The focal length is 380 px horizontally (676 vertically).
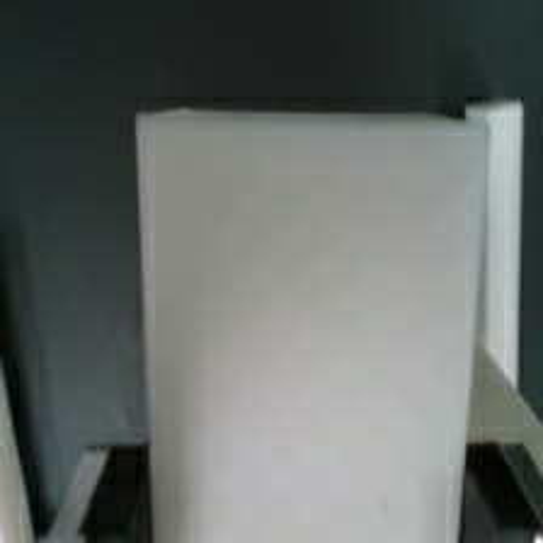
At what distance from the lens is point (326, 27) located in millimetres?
252

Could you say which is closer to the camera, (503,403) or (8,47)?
(503,403)

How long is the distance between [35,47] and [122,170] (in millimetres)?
68

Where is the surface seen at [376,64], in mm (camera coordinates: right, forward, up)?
(68, 256, 76)

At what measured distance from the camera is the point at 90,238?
0.27 m

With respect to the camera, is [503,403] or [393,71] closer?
[503,403]

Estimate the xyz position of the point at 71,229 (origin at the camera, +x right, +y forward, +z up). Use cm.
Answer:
(-14.3, 27.0, 1.5)

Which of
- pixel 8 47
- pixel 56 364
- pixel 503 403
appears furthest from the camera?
pixel 56 364

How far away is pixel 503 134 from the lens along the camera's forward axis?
0.761 ft

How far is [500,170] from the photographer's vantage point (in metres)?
0.23

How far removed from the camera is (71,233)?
0.27 metres

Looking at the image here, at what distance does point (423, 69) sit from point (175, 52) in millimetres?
164

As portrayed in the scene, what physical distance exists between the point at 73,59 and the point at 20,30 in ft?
0.11

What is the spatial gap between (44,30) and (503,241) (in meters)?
0.30

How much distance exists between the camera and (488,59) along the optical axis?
0.26 metres

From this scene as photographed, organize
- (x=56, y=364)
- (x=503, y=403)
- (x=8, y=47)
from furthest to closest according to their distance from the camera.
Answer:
(x=56, y=364) > (x=8, y=47) > (x=503, y=403)

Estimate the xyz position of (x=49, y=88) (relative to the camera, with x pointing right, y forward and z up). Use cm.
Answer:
(-14.9, 25.3, 6.6)

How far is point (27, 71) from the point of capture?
25.0 centimetres

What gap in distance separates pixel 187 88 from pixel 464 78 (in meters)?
0.18

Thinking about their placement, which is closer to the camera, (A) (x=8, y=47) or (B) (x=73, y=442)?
(A) (x=8, y=47)

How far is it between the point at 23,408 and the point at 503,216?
0.34 meters

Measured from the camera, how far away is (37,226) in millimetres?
267

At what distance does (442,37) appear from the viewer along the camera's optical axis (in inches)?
9.97
